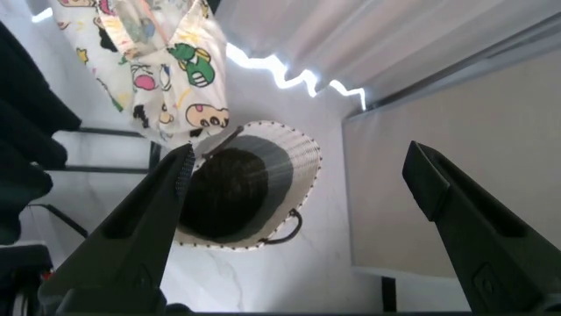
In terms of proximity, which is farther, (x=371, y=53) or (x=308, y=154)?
(x=371, y=53)

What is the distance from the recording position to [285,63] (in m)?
1.456

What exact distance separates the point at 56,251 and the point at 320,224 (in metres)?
1.074

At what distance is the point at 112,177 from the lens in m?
1.041

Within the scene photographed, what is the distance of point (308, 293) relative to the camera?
1330 millimetres

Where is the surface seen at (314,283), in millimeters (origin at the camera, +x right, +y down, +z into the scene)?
(177, 611, 1352)

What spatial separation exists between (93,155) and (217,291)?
2.325ft

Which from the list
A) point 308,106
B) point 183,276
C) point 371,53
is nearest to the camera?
point 183,276

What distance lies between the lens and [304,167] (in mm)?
1001

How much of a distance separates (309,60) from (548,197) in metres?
1.069

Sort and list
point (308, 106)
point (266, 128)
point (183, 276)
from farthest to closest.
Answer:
point (308, 106)
point (183, 276)
point (266, 128)

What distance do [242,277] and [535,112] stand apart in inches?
49.50

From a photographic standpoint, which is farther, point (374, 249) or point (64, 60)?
point (374, 249)

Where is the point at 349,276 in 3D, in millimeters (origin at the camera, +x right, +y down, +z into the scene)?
(372, 622, 1455)

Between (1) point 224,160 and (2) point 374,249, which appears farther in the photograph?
(2) point 374,249

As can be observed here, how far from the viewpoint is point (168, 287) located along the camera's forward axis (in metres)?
1.066

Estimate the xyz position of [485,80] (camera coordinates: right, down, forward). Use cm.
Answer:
(81.7, -29.8, 109.7)

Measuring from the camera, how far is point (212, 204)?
3.939 ft

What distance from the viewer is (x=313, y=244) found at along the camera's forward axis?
1388 mm

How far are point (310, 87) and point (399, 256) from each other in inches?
37.56

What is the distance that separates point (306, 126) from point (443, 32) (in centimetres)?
72.4

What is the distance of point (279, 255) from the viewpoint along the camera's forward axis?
4.242 ft

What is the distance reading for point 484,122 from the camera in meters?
1.082
